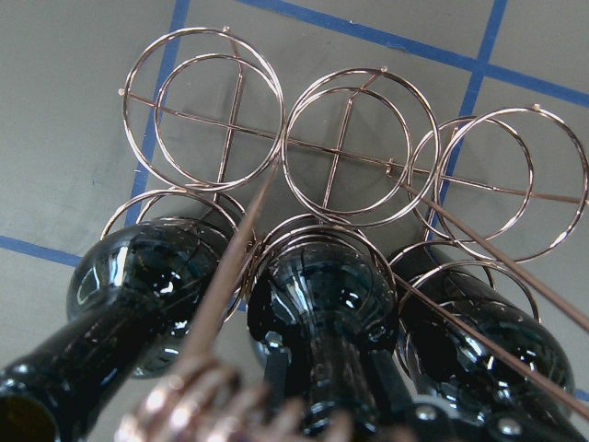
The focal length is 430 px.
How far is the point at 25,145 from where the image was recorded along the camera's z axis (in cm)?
34.1

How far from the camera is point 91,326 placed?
5.17 inches

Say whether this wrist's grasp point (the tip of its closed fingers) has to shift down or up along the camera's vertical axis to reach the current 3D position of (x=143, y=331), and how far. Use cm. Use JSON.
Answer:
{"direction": "up", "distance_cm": 2.0}

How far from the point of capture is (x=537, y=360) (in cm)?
18.8

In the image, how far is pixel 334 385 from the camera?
4.67 inches

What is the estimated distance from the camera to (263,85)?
0.335m

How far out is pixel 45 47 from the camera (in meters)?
0.330

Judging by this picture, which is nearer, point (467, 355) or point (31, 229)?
point (467, 355)

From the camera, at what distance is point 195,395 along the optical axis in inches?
4.75

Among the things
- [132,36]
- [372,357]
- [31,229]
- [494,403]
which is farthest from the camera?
[31,229]

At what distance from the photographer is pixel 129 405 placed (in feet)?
1.230

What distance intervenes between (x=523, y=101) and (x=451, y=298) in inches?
7.83

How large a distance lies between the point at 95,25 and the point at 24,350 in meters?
0.279

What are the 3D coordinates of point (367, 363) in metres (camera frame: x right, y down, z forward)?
(0.023, 0.049, 0.144)

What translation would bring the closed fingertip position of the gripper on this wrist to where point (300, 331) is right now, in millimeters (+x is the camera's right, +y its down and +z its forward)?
(-11, -16, 7)

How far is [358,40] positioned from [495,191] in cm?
16.4

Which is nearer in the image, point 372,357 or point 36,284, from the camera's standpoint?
point 372,357

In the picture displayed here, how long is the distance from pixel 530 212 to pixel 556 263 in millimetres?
51

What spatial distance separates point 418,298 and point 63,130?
0.978 ft

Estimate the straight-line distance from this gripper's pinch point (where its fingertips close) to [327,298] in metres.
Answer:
0.031

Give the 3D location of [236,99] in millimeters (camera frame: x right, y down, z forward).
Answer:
(-50, -93, 334)

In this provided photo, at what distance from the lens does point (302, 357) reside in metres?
0.144

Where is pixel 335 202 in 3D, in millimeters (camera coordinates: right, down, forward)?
(29, -13, 349)

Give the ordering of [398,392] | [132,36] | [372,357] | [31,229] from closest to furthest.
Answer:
[398,392]
[372,357]
[132,36]
[31,229]

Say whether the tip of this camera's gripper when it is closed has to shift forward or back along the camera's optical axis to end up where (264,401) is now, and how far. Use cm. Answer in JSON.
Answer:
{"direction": "back", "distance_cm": 3.8}

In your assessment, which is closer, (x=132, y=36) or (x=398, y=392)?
(x=398, y=392)

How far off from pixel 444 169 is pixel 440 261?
0.085 m
